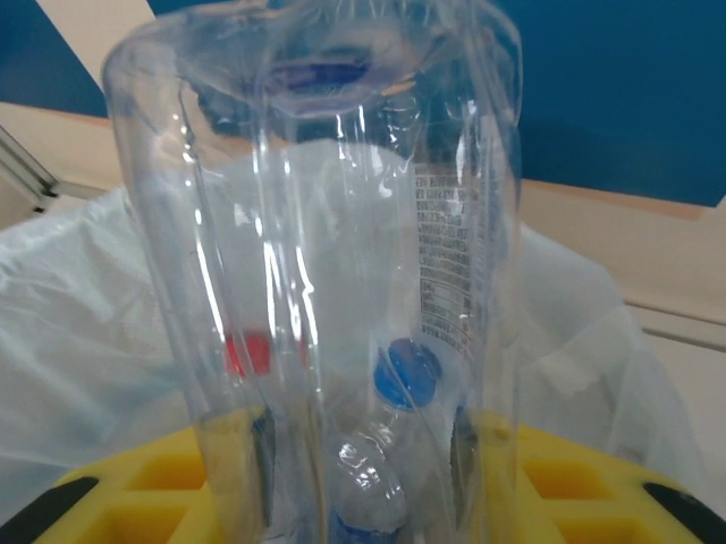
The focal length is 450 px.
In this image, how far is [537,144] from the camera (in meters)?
0.313

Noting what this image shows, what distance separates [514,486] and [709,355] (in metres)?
0.415

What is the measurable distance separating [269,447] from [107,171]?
24.38 inches

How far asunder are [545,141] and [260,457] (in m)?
0.302

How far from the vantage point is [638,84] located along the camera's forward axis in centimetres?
25.5

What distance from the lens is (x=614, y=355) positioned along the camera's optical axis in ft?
0.335

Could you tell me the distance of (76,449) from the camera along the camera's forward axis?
221mm

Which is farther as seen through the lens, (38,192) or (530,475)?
(38,192)

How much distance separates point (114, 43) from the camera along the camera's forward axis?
0.381 meters

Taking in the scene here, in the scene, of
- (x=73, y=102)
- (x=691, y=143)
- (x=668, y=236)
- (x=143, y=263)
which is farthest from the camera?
(x=73, y=102)

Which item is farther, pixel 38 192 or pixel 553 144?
pixel 38 192

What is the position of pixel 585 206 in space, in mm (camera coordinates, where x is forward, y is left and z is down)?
(343, -174, -51)

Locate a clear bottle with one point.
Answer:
(340, 283)

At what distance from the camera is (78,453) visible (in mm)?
223

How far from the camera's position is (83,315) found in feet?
0.643

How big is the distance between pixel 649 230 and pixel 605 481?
0.340 meters

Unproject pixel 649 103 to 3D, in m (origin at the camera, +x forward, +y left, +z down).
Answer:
(0.261, -0.171, -0.100)

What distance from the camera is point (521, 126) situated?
0.305m
